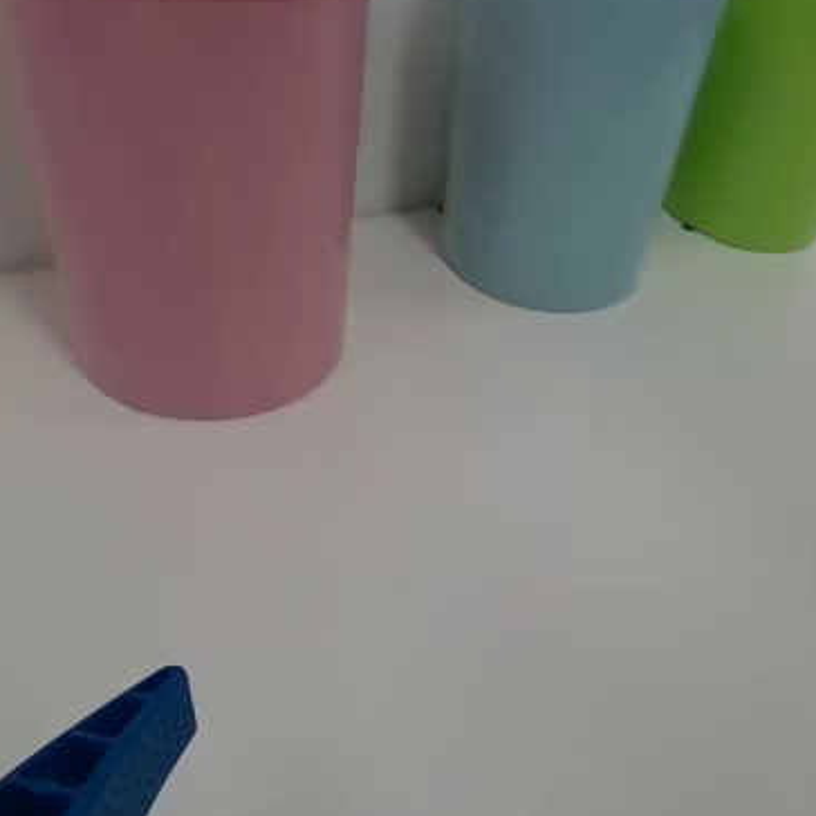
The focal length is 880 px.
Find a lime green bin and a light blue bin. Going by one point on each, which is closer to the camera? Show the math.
Lime green bin: at (799, 61), depth ≈ 63.4 cm
Light blue bin: at (579, 77), depth ≈ 49.9 cm
Compare the depths: 49.9 < 63.4
Closer: light blue bin
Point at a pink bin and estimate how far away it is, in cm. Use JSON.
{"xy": [193, 106], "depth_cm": 35.7}
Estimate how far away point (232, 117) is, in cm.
36.5
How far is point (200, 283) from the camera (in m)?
0.414
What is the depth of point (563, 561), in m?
0.433
